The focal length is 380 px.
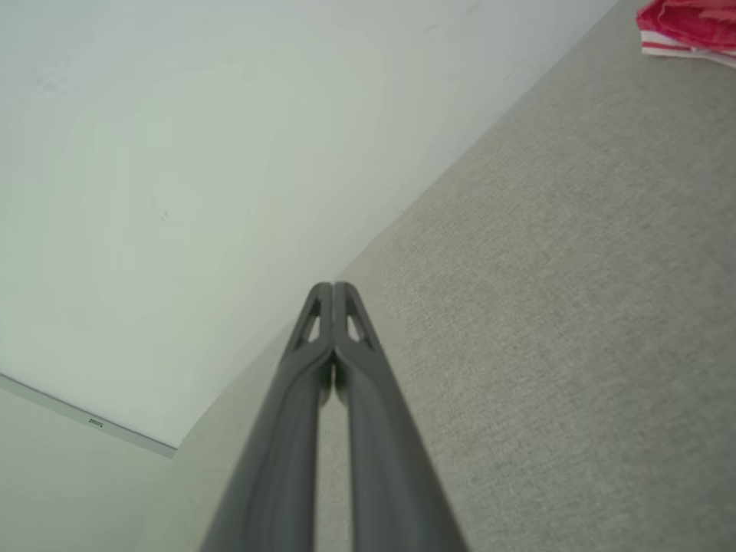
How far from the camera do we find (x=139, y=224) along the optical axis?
64.1 cm

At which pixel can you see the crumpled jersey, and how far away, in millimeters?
(723,22), 193 millimeters

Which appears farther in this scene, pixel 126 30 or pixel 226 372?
pixel 226 372

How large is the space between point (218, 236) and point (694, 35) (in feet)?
2.11

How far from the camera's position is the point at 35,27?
46.2 cm

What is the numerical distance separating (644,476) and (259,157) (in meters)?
0.58

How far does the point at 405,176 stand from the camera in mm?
614

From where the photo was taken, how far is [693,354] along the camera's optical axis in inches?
6.23

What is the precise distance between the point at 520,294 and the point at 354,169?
427 millimetres

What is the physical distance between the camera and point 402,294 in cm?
33.6

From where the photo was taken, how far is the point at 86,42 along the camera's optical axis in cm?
47.7

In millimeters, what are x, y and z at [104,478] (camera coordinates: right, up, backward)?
(-729, -563, -952)

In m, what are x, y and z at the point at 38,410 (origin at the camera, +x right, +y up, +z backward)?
(-0.886, -0.365, -0.900)

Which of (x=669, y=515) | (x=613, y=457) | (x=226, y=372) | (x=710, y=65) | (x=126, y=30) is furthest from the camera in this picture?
(x=226, y=372)

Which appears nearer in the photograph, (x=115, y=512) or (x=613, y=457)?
(x=613, y=457)

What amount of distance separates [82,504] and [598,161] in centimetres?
137.6

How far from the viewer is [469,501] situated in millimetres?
192

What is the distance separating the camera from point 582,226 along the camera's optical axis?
0.23 metres
